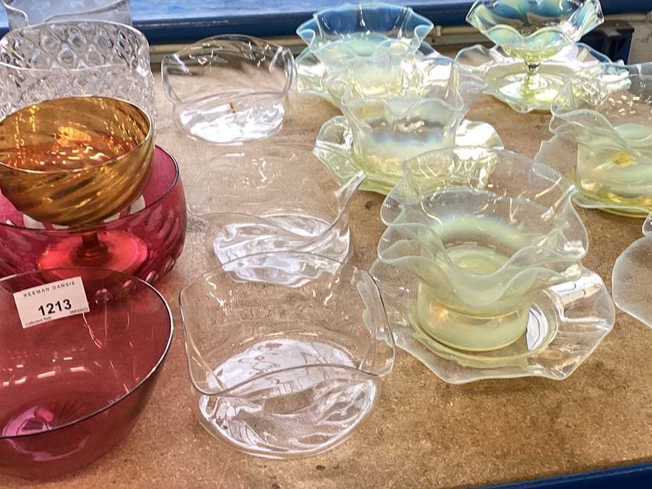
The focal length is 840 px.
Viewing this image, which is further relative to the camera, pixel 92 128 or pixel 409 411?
pixel 92 128

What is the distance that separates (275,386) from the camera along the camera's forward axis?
713mm

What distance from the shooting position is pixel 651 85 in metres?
1.08

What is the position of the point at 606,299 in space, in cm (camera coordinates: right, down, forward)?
(26, 5, 76)

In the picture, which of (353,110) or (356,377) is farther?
(353,110)

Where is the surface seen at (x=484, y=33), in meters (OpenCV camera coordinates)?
(0.24, -0.31, 1.23)

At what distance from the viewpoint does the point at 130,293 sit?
28.7 inches

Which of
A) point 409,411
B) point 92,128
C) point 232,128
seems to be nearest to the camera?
point 409,411

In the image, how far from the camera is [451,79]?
3.47 feet

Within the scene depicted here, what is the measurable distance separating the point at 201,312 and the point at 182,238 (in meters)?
0.10

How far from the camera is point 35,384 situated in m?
0.72

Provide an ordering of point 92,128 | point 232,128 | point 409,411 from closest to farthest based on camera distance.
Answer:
point 409,411, point 92,128, point 232,128

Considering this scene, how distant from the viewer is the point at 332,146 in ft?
3.20

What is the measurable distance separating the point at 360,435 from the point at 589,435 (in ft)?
0.58

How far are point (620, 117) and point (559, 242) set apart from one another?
39 cm

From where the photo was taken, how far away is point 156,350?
69 centimetres

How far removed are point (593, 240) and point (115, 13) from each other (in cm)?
69

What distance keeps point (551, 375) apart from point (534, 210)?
0.19 m

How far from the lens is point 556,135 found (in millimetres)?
1013

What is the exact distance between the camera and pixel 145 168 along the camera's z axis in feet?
2.47

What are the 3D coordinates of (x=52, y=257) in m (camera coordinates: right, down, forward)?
(-0.25, 0.01, 0.78)

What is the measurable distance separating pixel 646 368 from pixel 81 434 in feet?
1.50
